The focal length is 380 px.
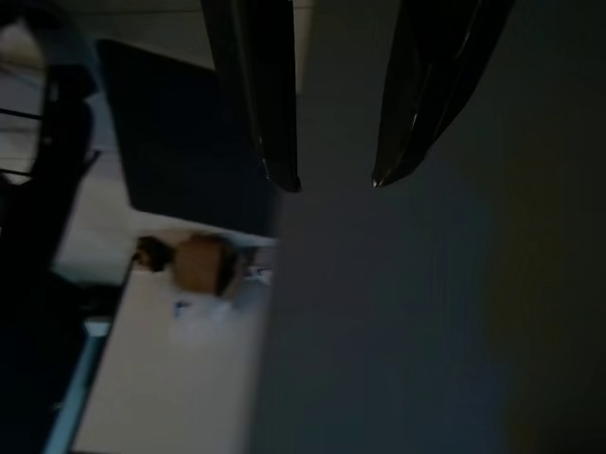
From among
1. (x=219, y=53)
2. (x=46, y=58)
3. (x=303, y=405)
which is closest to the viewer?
(x=219, y=53)

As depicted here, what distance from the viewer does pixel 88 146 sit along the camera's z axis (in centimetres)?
91.7

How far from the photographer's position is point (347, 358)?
0.198 meters

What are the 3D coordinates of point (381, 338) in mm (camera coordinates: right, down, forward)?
(42, 58, 202)

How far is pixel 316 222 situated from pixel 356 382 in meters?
0.098

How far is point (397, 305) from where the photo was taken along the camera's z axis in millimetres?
211

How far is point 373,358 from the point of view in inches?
7.74

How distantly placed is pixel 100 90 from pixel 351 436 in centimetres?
111.8

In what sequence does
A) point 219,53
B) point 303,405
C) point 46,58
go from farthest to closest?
point 46,58, point 303,405, point 219,53

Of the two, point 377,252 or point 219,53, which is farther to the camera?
point 377,252

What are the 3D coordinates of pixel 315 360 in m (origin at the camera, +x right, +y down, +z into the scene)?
(0.007, 0.068, 0.198)

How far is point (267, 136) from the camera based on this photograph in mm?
80

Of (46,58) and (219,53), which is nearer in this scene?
(219,53)

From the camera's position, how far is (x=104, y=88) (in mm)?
1008

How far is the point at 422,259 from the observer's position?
0.732ft

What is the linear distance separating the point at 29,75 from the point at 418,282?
1203 millimetres

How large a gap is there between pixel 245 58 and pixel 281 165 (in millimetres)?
31

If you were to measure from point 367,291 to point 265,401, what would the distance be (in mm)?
81

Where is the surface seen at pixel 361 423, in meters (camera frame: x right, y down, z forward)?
(0.029, 0.094, 0.181)

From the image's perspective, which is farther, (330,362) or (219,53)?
(330,362)

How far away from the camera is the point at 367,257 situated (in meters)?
0.226

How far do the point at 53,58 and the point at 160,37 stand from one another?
26.5 cm

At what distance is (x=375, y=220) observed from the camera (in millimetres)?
237
